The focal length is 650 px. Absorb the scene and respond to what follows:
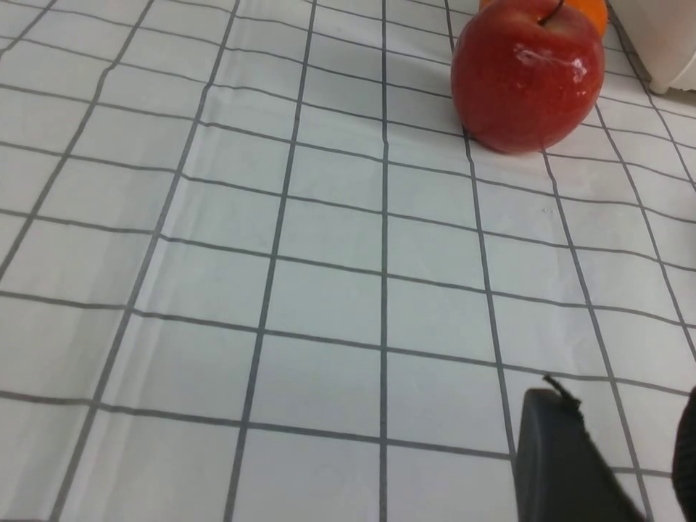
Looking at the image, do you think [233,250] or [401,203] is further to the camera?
[401,203]

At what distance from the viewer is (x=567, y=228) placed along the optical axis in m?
0.332

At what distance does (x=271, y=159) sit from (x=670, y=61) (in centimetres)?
28.5

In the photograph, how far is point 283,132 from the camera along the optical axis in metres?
0.337

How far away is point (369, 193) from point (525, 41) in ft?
0.357

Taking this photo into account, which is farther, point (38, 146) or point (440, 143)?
point (440, 143)

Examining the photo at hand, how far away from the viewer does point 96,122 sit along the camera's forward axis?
0.311 metres

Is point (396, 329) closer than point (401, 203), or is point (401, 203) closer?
point (396, 329)

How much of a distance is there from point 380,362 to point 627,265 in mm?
151

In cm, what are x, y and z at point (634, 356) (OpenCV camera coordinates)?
(12.3, 4.1, 27.9)

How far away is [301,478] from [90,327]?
0.299ft

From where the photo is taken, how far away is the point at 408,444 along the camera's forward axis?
0.741 feet

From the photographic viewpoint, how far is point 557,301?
0.959ft

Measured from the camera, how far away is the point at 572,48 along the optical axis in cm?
32.6

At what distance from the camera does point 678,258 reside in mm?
334

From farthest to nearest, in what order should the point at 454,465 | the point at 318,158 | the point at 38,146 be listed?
the point at 318,158 → the point at 38,146 → the point at 454,465

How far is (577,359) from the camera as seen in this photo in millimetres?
270

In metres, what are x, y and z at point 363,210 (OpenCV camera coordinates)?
(0.007, -0.024, 0.308)

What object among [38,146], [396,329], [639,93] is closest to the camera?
[396,329]

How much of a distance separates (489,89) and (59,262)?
217 millimetres

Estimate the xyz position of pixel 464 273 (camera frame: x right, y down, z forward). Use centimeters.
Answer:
(5.2, 0.6, 29.2)

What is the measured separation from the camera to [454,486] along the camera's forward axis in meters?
0.218

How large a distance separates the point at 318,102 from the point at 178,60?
0.259 ft
